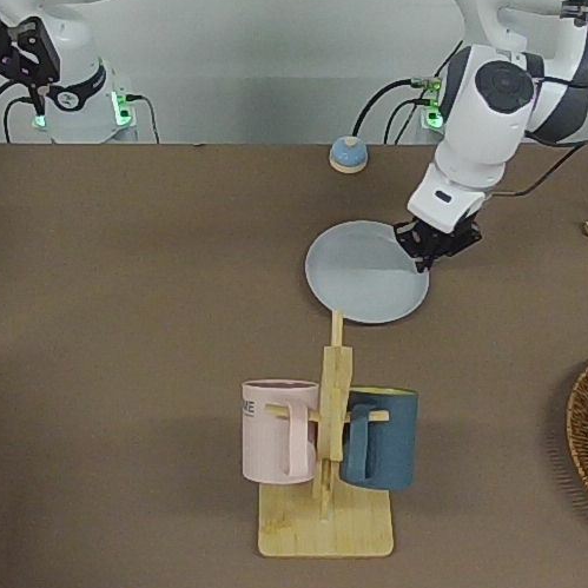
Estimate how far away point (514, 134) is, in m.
0.83
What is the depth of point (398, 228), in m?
1.02
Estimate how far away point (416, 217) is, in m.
1.01
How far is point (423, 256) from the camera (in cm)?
106.0
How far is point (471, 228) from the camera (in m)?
1.03
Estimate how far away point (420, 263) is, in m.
1.08
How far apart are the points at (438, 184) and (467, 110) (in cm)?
11.2
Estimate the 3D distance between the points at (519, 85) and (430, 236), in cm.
26.1
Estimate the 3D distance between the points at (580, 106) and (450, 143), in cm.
16.7
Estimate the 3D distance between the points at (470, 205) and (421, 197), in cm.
6.3
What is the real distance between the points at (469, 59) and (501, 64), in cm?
7.1
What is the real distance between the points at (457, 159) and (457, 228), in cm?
12.4
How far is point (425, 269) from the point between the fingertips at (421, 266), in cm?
1.2
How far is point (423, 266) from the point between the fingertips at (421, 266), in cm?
1.7
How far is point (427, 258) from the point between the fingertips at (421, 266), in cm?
3.8
